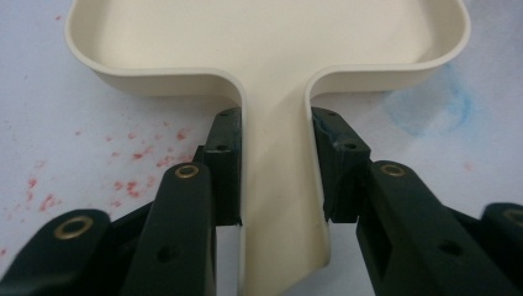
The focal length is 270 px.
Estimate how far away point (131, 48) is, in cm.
12.1
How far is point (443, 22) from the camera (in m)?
0.117
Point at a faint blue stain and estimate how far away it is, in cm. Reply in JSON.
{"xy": [429, 107], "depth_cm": 13.9}
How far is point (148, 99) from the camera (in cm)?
14.5
